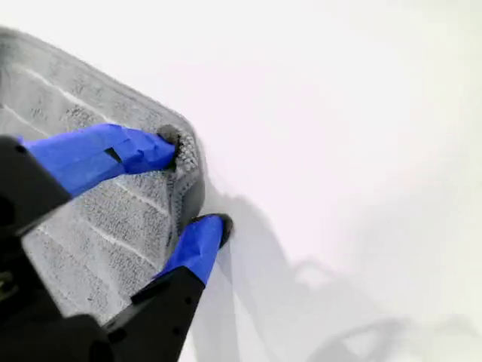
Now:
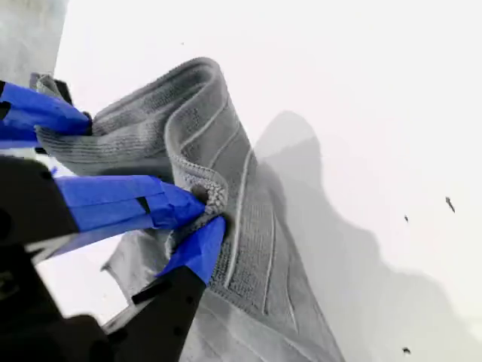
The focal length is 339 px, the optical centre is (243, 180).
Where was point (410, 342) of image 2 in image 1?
out of view
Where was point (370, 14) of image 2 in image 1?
out of view
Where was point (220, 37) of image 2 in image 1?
out of view
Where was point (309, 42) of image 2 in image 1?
out of view
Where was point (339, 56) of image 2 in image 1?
out of view
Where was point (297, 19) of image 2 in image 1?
out of view
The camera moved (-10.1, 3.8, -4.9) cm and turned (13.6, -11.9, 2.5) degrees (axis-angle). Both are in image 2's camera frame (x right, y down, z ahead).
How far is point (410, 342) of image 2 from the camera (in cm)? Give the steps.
Same point in image 1: out of view, so can't triangulate
Depth by eye ≈ 18.4 cm
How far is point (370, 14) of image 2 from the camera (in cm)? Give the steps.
Same point in image 1: out of view, so can't triangulate
Depth by eye ≈ 20.9 cm
